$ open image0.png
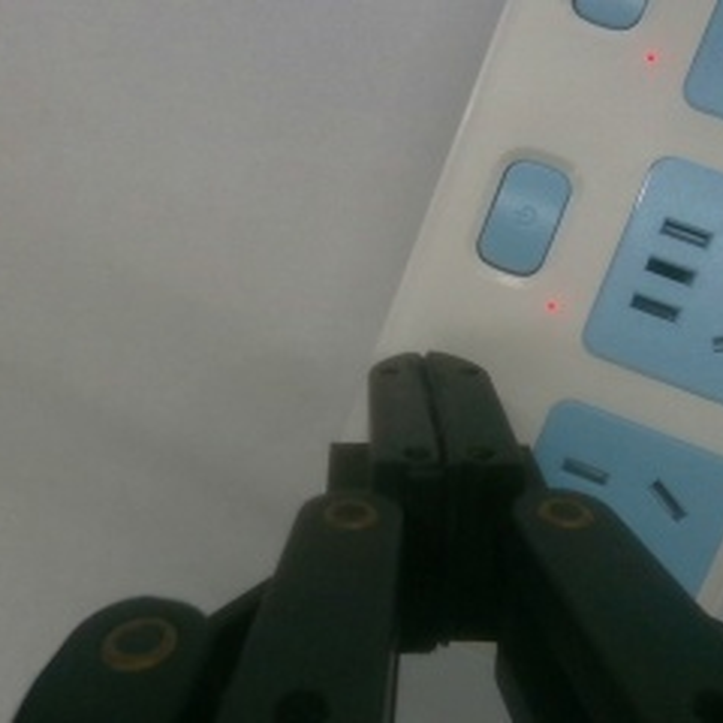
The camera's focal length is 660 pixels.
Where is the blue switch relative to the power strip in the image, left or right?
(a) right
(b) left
b
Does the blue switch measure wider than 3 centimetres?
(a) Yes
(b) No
b
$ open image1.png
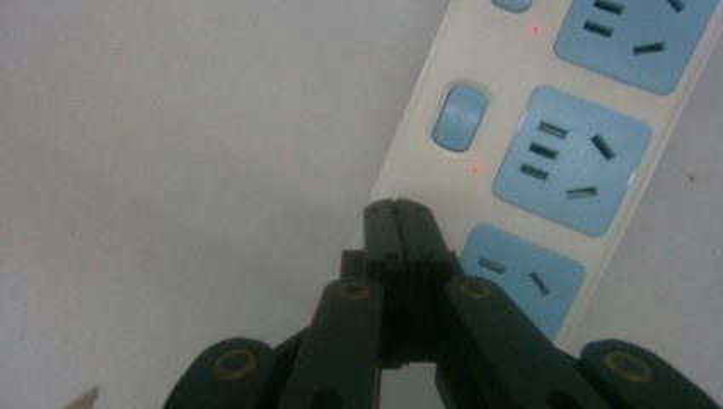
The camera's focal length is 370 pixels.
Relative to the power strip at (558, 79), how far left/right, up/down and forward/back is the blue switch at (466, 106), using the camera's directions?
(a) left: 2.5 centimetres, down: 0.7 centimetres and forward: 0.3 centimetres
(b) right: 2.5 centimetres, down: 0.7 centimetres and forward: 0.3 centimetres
a
